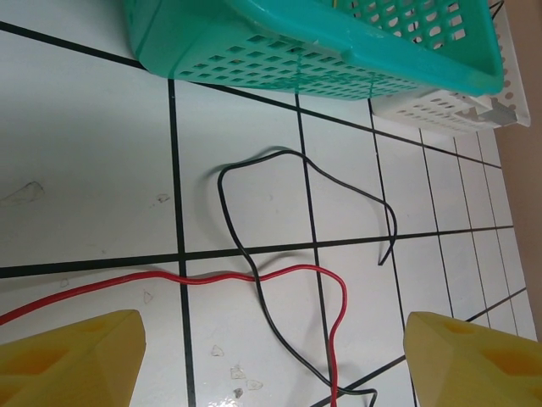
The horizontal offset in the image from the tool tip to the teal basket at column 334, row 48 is 2 cm right.
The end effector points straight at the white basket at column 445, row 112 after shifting 16 cm right and 1 cm up.
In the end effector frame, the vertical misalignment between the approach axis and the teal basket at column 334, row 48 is 7 cm up.
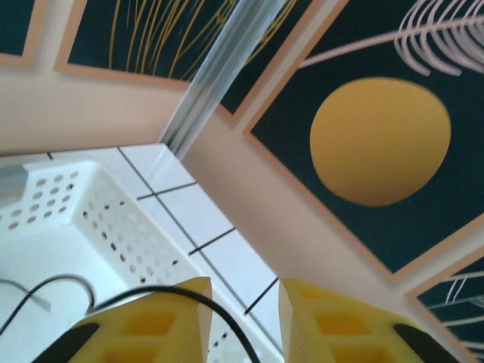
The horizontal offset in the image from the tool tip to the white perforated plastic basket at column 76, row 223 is 17 cm left.
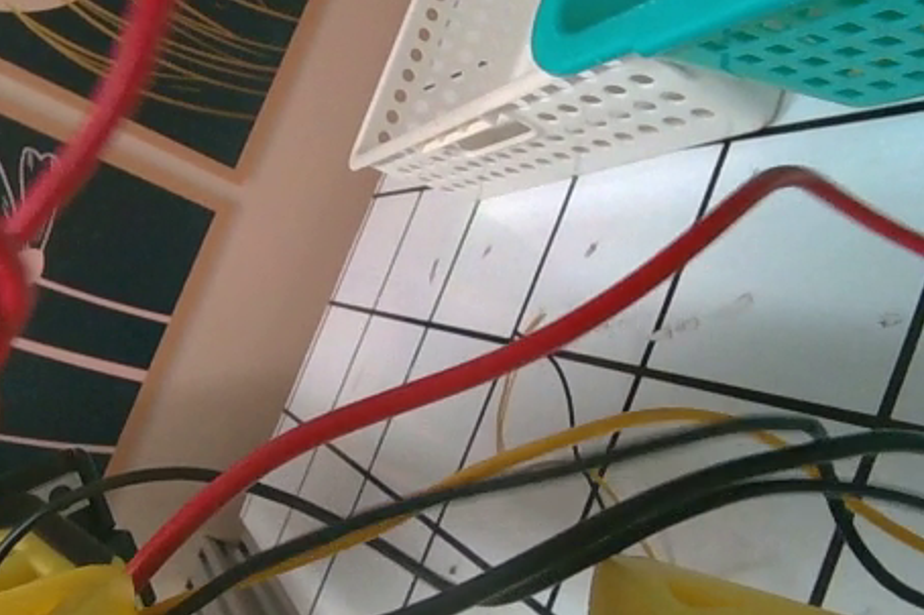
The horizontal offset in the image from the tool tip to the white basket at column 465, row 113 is 5 cm right.
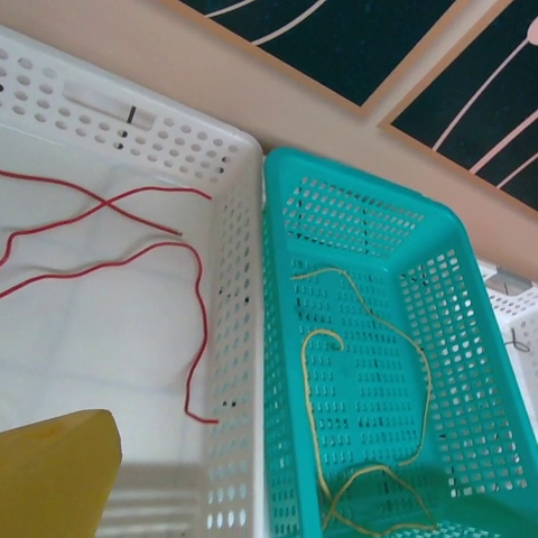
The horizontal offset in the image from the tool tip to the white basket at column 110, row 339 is 17 cm left.
